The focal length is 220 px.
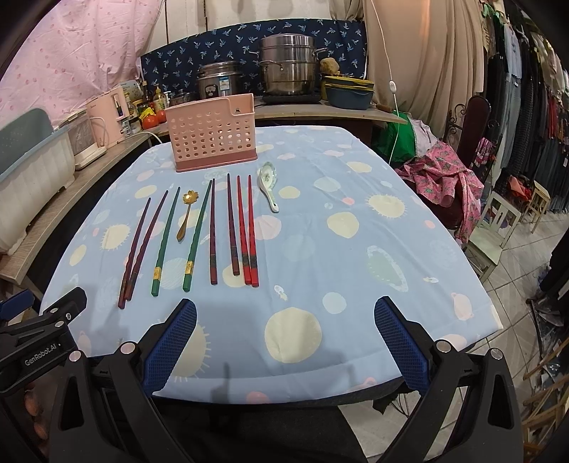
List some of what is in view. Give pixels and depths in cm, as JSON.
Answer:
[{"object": "light blue cloth", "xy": [356, 249], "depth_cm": 26.0}, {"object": "white ceramic spoon", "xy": [269, 185], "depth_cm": 36.8}, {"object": "pink perforated utensil holder", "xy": [214, 134], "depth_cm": 39.7}, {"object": "small gold spoon", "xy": [186, 214], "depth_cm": 32.1}]

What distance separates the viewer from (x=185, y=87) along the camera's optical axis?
1.087 metres

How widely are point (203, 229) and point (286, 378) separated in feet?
0.717

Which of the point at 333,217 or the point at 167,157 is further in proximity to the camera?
the point at 167,157

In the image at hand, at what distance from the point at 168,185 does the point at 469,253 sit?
56.61 inches

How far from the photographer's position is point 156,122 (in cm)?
83.2

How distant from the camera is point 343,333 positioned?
0.186 metres

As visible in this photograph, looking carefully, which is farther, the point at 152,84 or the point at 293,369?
the point at 152,84

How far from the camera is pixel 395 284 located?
22.2cm

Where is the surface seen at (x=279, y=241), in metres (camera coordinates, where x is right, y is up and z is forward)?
(-0.008, -0.002, 0.273)

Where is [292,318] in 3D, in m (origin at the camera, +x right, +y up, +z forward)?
(0.006, -0.074, 0.199)

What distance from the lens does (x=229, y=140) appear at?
1.366ft

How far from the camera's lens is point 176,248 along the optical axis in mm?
268

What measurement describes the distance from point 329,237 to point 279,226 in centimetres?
6.8

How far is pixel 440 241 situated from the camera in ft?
0.883

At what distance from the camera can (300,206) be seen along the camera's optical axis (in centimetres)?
32.3

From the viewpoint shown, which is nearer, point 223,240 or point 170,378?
point 170,378

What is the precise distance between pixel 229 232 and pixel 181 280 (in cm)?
9.2
